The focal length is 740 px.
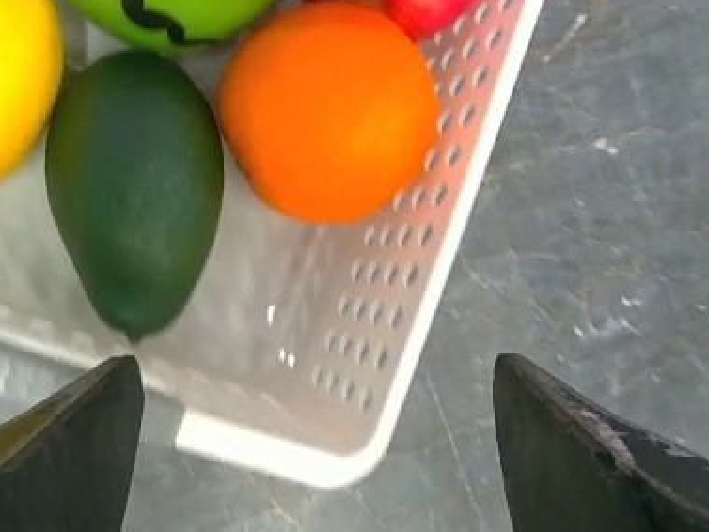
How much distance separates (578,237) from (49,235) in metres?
0.238

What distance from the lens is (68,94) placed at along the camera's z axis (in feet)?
0.787

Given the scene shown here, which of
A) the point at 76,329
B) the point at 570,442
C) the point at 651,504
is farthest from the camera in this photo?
the point at 76,329

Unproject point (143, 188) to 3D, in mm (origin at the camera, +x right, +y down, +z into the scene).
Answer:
(-68, -25, 236)

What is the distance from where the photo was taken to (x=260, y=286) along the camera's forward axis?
30.1 cm

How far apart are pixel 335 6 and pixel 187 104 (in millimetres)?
60

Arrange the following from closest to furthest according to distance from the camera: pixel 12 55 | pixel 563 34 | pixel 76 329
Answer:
1. pixel 12 55
2. pixel 76 329
3. pixel 563 34

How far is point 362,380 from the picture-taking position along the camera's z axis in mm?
250

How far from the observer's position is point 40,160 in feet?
0.890

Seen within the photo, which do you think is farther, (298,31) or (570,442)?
(298,31)

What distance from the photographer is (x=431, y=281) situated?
9.34 inches

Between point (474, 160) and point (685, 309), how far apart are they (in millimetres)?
196

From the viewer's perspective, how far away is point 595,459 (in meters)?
0.093

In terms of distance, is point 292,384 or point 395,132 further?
point 292,384

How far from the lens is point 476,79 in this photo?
0.261 metres

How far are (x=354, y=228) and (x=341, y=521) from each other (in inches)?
5.02

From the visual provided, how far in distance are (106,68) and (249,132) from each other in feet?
0.170

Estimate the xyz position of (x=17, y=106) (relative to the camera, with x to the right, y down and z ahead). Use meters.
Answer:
(-0.104, -0.049, 0.222)

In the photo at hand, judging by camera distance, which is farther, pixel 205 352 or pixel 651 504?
pixel 205 352

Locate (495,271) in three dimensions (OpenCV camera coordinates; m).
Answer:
(0.065, 0.003, 0.341)

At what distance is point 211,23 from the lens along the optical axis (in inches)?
9.34

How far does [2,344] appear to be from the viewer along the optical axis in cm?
20.3
